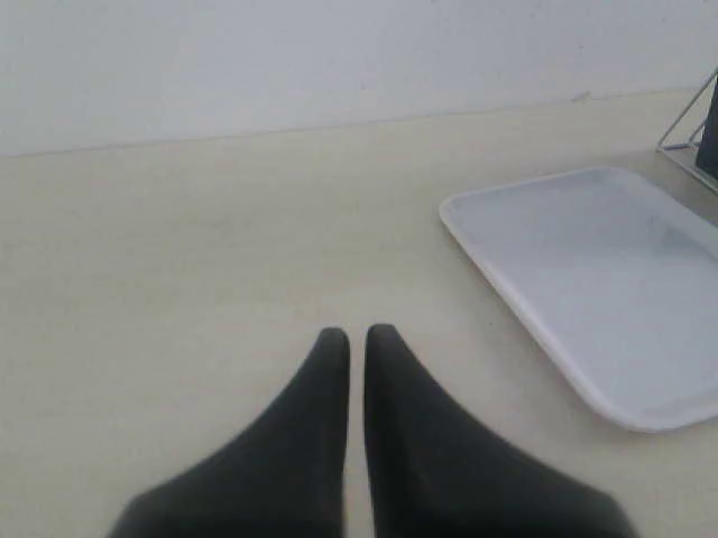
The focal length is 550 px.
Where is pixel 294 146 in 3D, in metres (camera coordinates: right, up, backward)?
(-0.072, 0.114, -0.641)

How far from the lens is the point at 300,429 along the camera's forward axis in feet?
0.252

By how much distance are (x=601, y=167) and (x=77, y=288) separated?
48.5 centimetres

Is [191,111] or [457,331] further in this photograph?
[191,111]

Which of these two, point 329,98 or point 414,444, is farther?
point 329,98

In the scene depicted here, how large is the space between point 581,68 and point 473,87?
0.447 ft

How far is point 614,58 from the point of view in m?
0.685

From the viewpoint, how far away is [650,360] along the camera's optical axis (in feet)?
1.130

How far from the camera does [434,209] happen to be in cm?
50.8

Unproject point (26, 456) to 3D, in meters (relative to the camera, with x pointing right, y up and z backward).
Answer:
(-0.189, -0.122, -0.319)

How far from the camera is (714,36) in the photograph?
69.1cm

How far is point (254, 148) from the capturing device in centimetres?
64.5

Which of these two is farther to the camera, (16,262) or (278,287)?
(16,262)

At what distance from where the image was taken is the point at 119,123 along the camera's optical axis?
2.116ft

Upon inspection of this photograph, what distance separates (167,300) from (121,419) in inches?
4.26

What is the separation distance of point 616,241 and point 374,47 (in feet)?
1.136

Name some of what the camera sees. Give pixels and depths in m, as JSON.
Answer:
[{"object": "tray", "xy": [611, 286], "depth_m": 0.401}]

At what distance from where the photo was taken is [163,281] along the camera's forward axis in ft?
1.456
